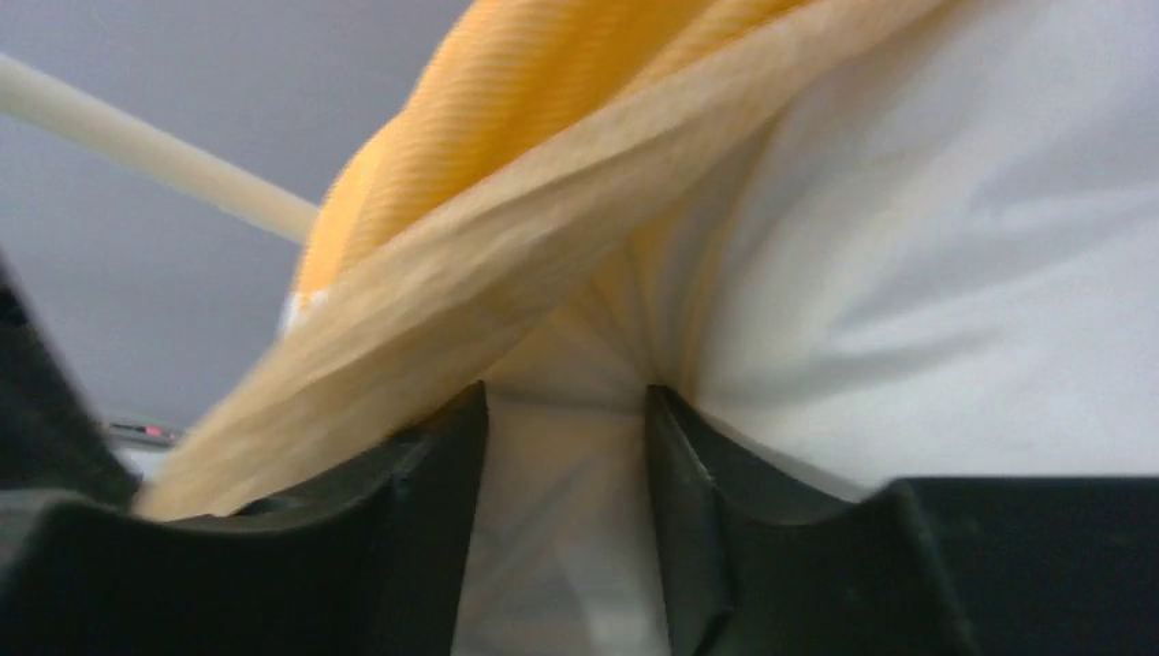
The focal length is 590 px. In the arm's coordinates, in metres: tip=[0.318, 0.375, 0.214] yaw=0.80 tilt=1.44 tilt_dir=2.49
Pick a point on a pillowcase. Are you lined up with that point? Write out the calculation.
Pillowcase: at (547, 125)
Spot straight below the gripper: (567, 399)
Error right in the picture ≈ 0.040 m (measured parallel to the ground, though from here the point appears left of the landing spot)
Error up in the picture ≈ 0.029 m
Picture right, in the arm's axes = (cos(yaw), sin(yaw)) = (cos(0.80), sin(0.80)) = (0.697, 0.717)
Picture up, in the arm's axes = (-sin(yaw), cos(yaw)) = (-0.717, 0.697)
Move = error right × picture right + error up × picture up = 0.040 × (0.697, 0.717) + 0.029 × (-0.717, 0.697) = (0.007, 0.049) m
New position = tip + move = (0.318, 0.375) + (0.007, 0.049) = (0.325, 0.424) m
Distance to move = √(0.007² + 0.049²) = 0.049 m
Lined up (within 0.02 m)? 0.049 ≥ 0.02, so no
